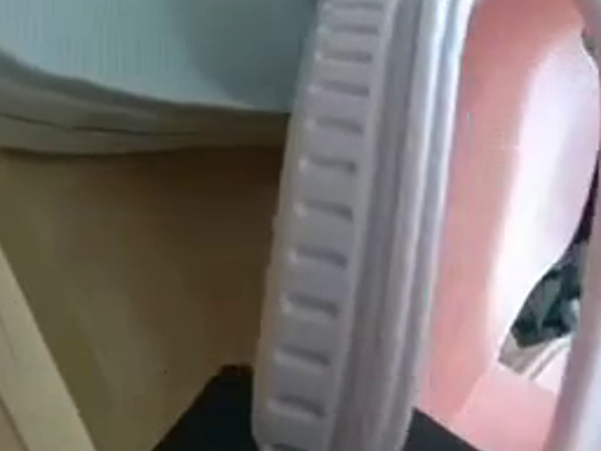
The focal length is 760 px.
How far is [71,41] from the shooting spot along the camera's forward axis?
132mm

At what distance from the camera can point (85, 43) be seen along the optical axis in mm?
135

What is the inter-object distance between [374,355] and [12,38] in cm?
8.1

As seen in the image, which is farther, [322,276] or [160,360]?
[160,360]

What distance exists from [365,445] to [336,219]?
0.077 ft

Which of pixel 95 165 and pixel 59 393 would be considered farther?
pixel 59 393

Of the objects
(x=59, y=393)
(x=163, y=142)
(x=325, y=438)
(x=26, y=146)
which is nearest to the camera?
(x=325, y=438)

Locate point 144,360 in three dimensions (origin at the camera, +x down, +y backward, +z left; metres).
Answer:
(0.027, -0.151, 0.031)

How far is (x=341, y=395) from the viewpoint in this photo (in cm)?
7.9

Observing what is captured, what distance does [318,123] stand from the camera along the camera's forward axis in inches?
3.34

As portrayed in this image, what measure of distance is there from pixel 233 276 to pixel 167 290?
0.02 metres

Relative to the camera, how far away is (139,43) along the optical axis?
0.482 feet

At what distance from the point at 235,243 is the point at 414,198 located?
107mm

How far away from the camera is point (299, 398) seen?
3.14 inches

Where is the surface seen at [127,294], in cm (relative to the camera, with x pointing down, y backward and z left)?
(1.4, -15.3, 3.5)

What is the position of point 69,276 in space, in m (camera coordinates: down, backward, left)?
(0.010, -0.144, 0.045)

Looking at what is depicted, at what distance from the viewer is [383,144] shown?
0.08 m

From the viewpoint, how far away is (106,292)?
15.0cm

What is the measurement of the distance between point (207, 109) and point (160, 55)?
15mm

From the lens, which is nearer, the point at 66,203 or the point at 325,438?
the point at 325,438

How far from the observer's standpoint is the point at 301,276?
8.2 cm

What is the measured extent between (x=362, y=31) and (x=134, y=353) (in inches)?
3.43

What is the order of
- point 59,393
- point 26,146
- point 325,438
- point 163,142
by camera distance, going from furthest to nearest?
point 59,393, point 163,142, point 26,146, point 325,438
